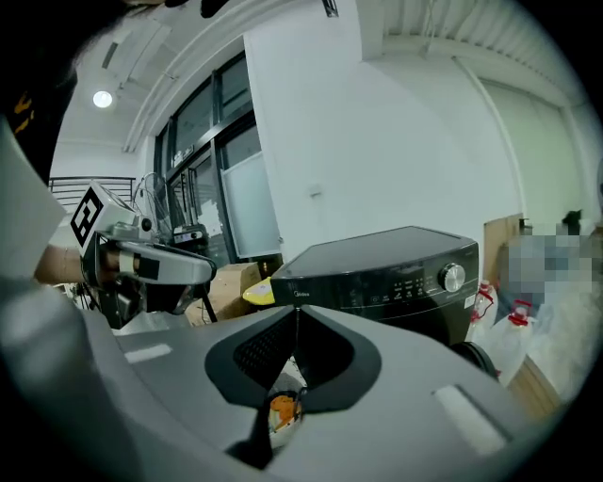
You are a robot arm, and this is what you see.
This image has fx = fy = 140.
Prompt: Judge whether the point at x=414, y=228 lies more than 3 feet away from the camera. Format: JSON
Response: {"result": false}

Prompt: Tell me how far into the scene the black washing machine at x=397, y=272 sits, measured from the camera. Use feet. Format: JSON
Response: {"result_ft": 0.9}

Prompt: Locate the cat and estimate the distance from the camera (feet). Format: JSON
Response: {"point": null, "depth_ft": null}

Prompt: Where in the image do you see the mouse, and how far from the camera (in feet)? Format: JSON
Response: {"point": null, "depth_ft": null}

